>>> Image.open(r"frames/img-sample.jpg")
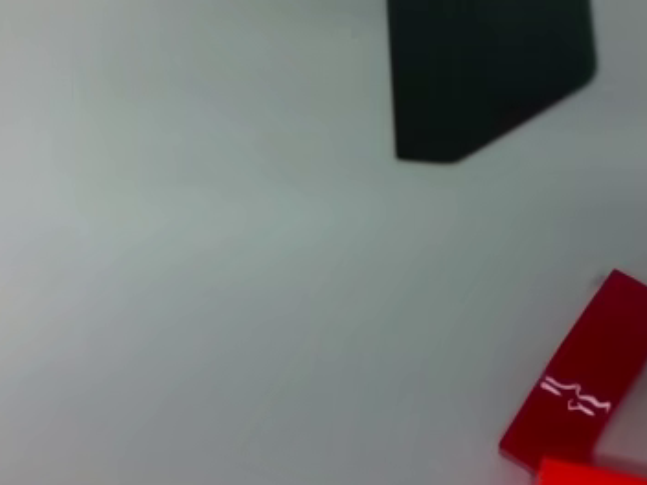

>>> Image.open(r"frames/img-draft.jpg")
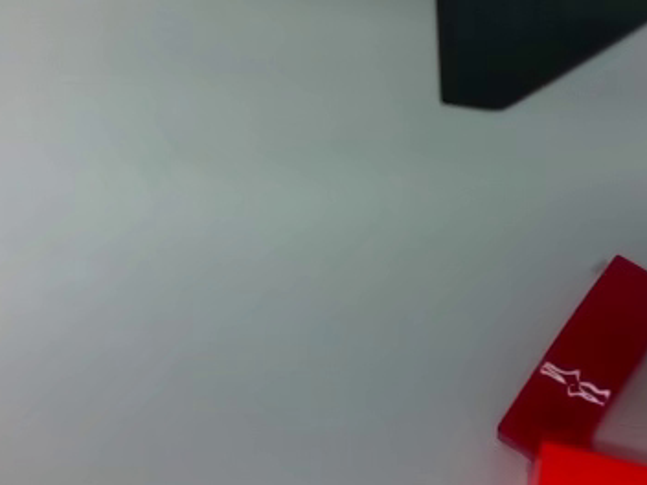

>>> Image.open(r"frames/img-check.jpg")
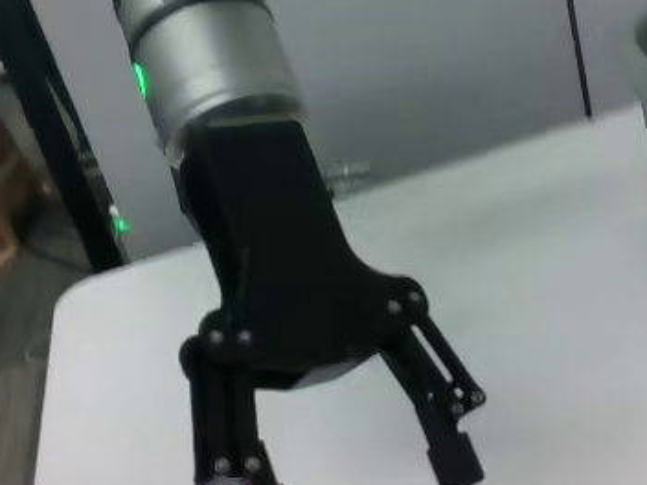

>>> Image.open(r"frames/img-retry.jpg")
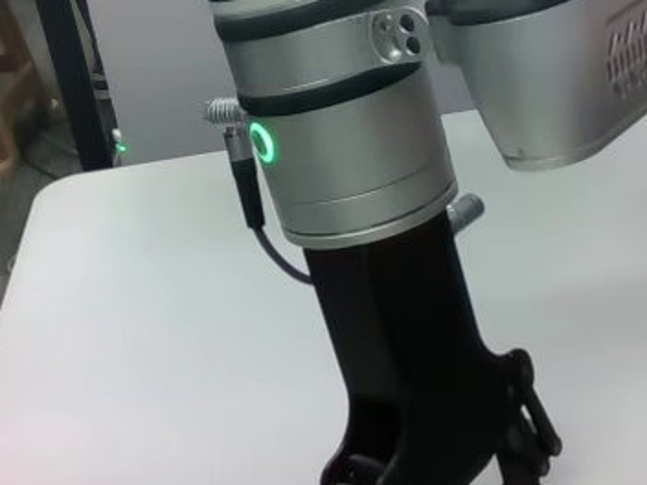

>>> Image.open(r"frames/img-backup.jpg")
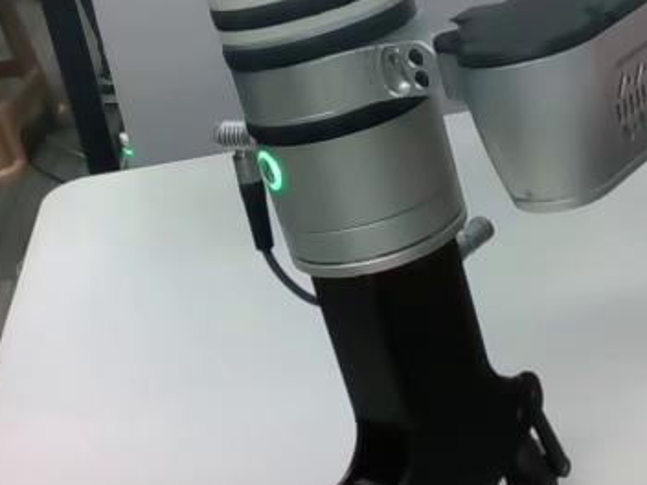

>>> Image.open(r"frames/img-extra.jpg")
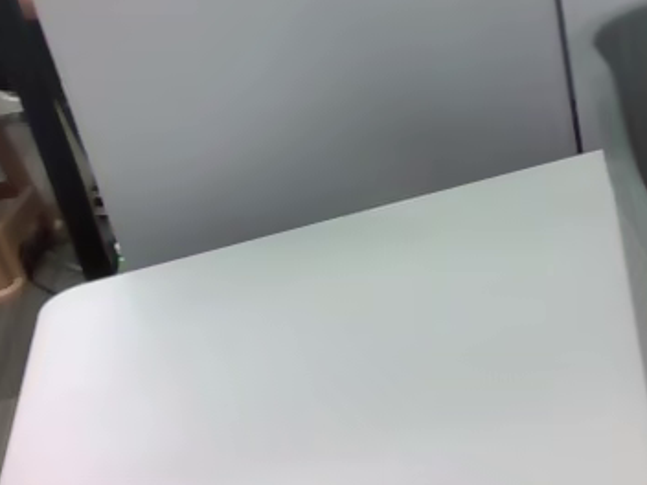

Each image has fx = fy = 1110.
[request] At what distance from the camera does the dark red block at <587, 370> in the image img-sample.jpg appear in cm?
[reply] 22.4 centimetres
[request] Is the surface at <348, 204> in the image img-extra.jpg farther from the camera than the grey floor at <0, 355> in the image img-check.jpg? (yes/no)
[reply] No
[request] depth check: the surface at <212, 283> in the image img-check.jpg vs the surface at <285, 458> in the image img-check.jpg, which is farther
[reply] The surface at <212, 283> in the image img-check.jpg
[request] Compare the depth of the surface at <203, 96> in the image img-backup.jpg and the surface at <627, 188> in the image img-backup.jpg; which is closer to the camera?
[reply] The surface at <627, 188> in the image img-backup.jpg
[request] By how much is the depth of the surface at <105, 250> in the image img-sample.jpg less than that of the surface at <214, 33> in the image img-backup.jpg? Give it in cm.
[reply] 55.5 centimetres
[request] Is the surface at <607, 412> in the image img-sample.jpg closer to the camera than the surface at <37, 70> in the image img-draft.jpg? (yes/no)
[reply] Yes
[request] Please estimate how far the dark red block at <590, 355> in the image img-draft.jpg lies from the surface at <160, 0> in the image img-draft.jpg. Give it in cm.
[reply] 14.5 centimetres
